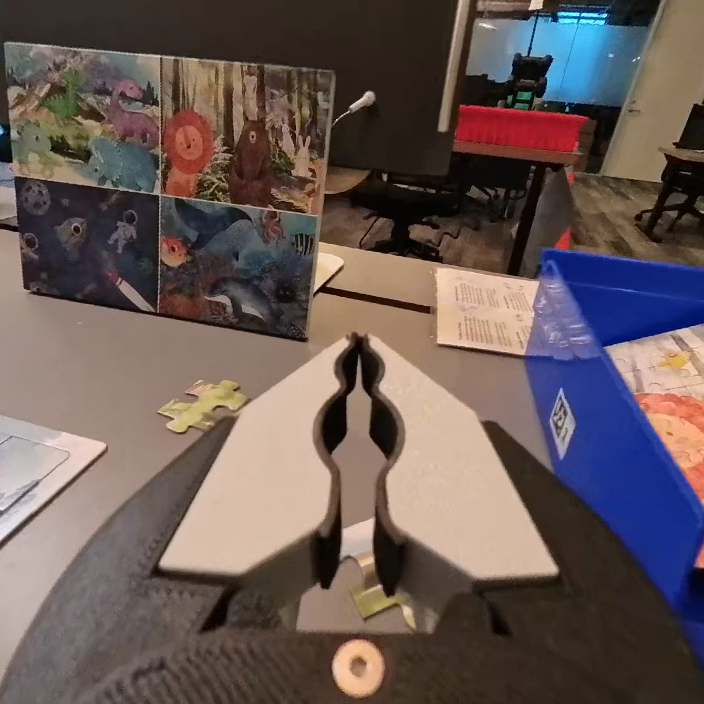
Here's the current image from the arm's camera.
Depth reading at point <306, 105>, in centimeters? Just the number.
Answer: 35.7
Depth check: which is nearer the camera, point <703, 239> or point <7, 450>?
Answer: point <7, 450>
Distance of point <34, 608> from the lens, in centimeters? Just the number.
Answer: 18.3
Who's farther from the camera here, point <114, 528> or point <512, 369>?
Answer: point <512, 369>
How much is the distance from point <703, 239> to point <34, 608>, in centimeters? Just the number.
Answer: 493.7
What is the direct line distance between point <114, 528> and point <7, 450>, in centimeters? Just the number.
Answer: 25.9
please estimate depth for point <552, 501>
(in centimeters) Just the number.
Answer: 7.3
